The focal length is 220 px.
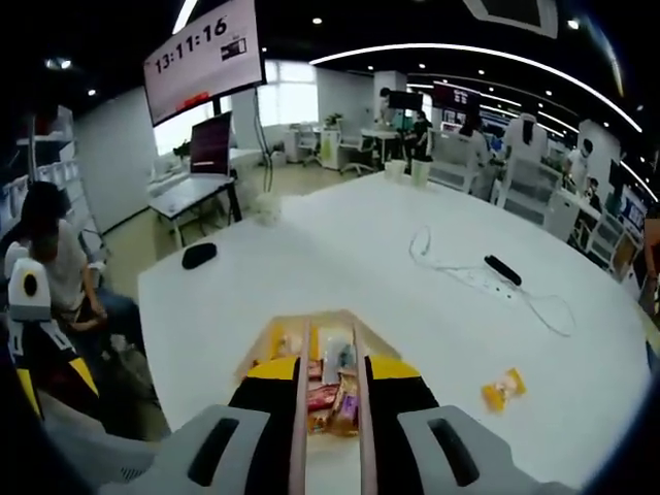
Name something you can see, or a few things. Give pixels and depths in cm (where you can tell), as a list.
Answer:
- white cable (443, 268)
- black mouse (198, 255): 46.0 cm
- dark remote-like bar (502, 269): 39.9 cm
- tray (270, 334): 29.0 cm

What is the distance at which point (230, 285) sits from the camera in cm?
40.7

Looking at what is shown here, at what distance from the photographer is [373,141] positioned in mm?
3363

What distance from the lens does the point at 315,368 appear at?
25.5 centimetres

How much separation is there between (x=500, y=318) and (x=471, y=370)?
0.139m

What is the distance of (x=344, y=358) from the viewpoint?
0.267 metres

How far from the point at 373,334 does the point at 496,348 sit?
222mm

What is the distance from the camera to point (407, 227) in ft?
1.889

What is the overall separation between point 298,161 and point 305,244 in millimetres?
4359

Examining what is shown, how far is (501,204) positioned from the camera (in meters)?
1.277

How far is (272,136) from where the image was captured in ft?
13.799

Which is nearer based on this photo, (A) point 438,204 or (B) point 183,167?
(A) point 438,204

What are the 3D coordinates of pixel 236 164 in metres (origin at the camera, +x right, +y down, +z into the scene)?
(-0.903, -0.849, 1.763)

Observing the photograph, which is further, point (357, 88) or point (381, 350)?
point (357, 88)

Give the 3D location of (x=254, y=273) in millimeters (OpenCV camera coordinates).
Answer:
(-166, 38, 435)

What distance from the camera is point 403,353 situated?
0.285m

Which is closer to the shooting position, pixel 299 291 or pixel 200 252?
pixel 299 291

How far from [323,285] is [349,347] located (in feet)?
0.482
